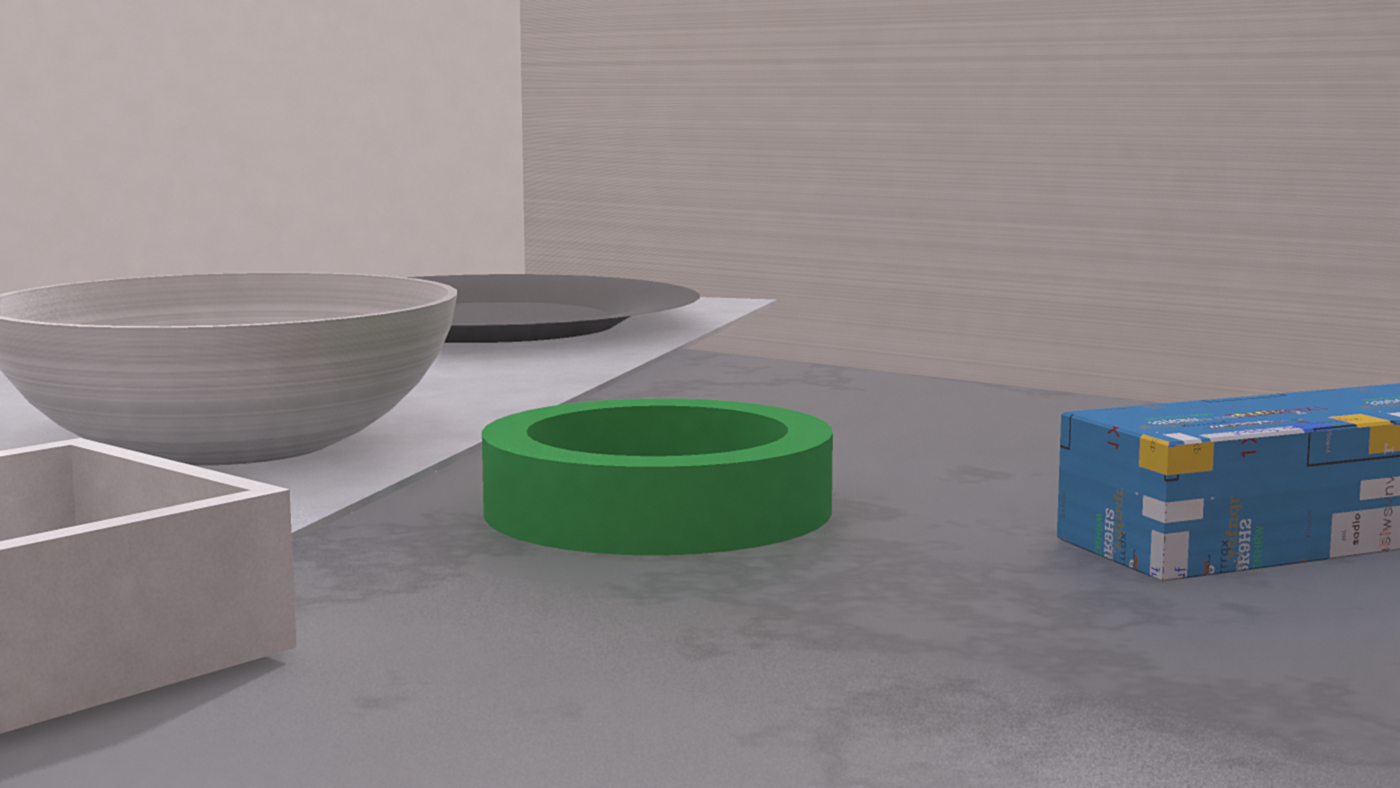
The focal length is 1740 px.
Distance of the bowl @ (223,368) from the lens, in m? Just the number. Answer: 0.512
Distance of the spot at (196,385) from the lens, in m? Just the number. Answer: 0.514
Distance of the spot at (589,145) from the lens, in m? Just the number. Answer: 1.207
